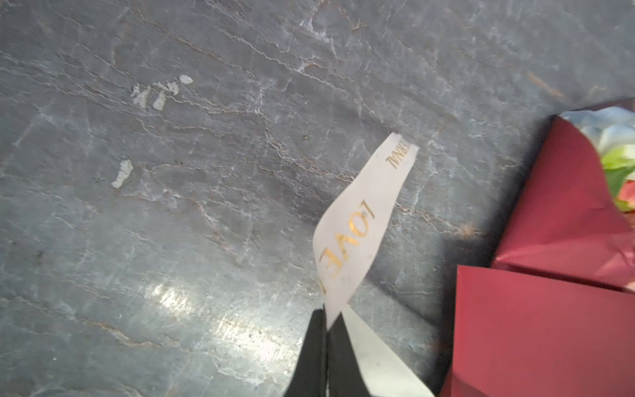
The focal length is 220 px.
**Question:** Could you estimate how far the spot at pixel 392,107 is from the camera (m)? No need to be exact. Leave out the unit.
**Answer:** 0.19

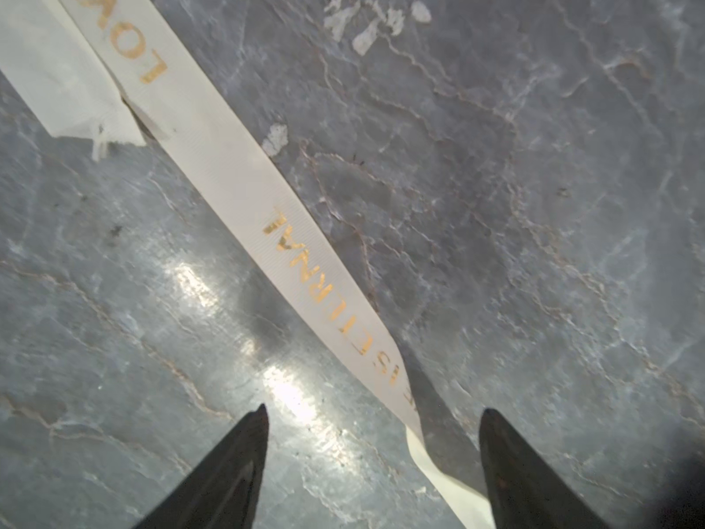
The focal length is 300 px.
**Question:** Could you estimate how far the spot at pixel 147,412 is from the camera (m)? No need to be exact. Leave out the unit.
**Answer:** 0.12

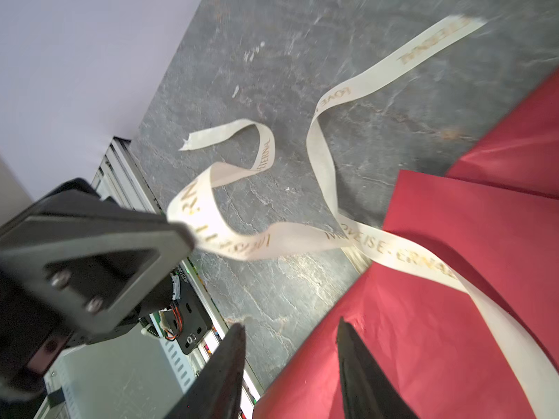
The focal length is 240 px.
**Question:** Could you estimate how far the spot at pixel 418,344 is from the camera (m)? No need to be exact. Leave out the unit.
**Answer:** 0.18

